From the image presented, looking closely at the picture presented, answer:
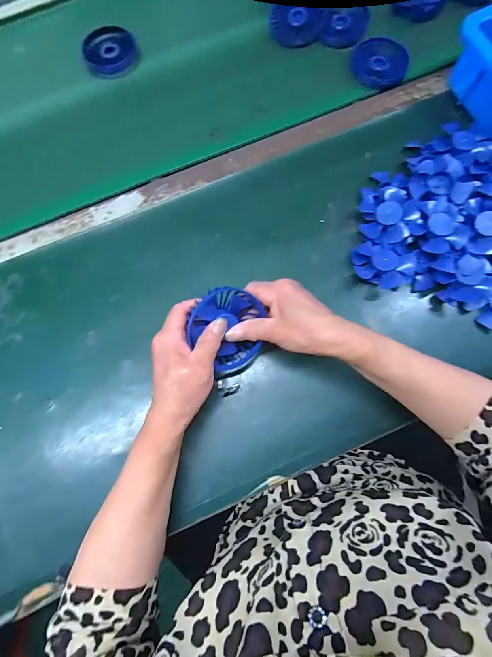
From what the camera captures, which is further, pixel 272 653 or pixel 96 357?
pixel 96 357

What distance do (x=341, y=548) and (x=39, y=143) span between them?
0.657m

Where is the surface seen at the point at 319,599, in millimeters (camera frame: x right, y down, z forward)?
(51, 189, 224)

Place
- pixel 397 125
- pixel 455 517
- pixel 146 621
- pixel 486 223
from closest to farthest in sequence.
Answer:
1. pixel 455 517
2. pixel 146 621
3. pixel 486 223
4. pixel 397 125

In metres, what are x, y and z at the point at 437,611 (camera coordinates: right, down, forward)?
(0.114, 0.168, 0.191)

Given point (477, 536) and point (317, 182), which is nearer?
point (477, 536)

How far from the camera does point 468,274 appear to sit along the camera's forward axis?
39.2 centimetres

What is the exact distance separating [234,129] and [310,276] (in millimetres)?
272

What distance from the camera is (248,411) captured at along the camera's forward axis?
0.401 metres

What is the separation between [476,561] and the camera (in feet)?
0.667

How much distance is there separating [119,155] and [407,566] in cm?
63.5

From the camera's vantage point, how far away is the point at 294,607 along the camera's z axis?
0.224 m

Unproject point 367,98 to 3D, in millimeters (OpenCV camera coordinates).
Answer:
(183, -348, 484)

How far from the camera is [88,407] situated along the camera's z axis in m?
0.407

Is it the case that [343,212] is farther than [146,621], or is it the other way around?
[343,212]

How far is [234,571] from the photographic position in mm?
265

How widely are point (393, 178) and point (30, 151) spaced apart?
0.546 m

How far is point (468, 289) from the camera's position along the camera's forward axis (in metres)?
0.394

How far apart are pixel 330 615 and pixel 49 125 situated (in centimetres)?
69.4

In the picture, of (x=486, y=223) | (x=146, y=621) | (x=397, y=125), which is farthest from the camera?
(x=397, y=125)

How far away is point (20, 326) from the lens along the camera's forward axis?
16.49 inches

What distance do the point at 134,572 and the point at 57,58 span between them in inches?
29.38

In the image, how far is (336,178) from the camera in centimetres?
45.1
